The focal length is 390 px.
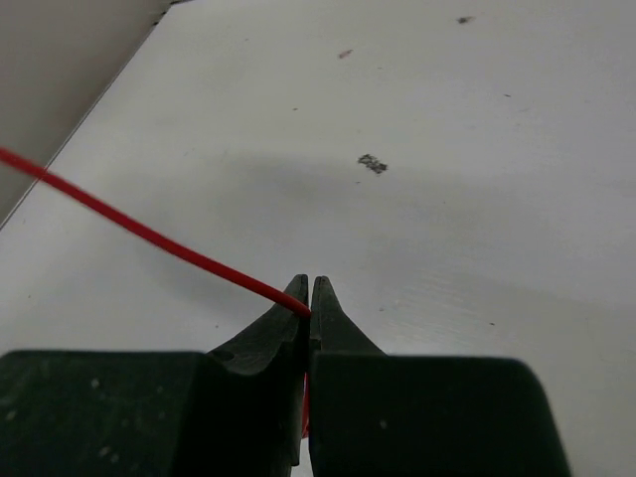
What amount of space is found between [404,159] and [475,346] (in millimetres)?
151

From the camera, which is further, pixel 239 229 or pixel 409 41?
pixel 409 41

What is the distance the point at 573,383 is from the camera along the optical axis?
0.625ft

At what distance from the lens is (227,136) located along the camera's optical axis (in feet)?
1.397

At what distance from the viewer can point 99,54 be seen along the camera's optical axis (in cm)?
70.4

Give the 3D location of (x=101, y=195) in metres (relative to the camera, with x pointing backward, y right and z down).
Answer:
(-0.483, -0.281, -0.050)

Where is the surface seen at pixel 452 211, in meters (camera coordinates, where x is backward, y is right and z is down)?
(-0.265, 0.085, -0.017)

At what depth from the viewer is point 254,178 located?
37.1cm

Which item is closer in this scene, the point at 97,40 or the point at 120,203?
the point at 120,203

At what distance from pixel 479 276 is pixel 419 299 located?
0.039 meters

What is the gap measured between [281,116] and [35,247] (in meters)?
0.366

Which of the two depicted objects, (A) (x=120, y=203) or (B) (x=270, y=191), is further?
(A) (x=120, y=203)

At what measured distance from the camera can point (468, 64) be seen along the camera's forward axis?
12.80 inches

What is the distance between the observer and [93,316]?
37.5 centimetres

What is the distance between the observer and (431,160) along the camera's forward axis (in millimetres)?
293

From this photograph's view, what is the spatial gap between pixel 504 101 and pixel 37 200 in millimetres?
617

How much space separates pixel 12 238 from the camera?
532 millimetres

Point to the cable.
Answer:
(150, 234)
